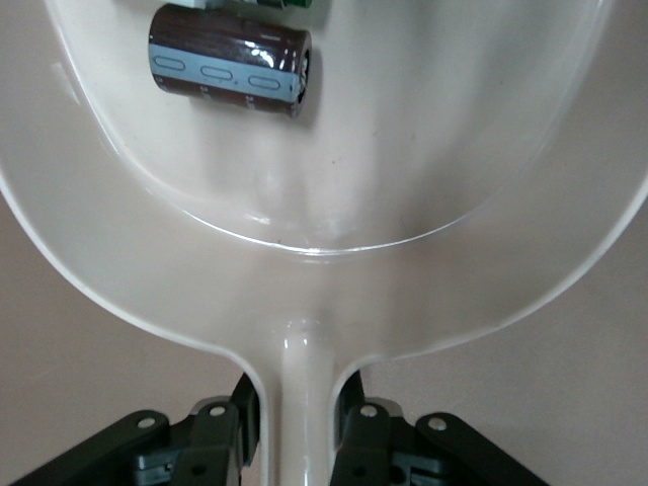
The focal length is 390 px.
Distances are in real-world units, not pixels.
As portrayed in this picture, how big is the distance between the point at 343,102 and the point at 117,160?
10.5 cm

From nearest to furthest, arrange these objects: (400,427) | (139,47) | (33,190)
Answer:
(400,427) → (33,190) → (139,47)

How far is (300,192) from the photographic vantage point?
0.587ft

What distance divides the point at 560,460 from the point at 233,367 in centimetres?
19.4

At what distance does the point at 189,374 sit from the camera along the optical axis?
224 mm

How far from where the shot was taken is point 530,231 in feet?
0.482

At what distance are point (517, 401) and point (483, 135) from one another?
14.3cm

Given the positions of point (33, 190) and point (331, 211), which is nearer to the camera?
point (33, 190)

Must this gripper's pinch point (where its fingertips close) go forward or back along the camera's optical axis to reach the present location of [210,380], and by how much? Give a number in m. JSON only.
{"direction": "forward", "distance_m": 0.060}

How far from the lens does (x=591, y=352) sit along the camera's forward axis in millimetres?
194

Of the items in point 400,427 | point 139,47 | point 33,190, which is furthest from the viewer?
point 139,47

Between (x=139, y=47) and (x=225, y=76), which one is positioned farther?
(x=139, y=47)

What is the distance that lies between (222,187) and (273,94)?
56 mm

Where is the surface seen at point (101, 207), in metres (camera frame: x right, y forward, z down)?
(-0.093, 0.160, -0.017)

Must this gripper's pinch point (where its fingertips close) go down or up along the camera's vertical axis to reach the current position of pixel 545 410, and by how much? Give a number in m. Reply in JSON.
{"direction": "down", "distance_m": 0.026}

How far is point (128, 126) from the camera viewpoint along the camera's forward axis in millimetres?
175

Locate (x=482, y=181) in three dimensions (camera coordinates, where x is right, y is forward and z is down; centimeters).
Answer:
(6.6, 16.7, -2.8)

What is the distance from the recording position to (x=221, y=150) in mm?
175

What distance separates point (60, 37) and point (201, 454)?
17.0cm

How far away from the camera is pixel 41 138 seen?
0.148m

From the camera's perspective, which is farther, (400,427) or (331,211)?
(331,211)

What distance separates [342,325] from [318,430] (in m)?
0.041

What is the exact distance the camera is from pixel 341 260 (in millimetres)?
183

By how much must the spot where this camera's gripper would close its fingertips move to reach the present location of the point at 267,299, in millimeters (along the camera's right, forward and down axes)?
(-15, 2, -40)

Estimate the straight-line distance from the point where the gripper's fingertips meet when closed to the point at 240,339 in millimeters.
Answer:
40

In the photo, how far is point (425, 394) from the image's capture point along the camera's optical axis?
21.4 centimetres

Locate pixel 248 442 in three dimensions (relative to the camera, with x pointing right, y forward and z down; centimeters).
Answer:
(-2.6, 12.7, 6.4)
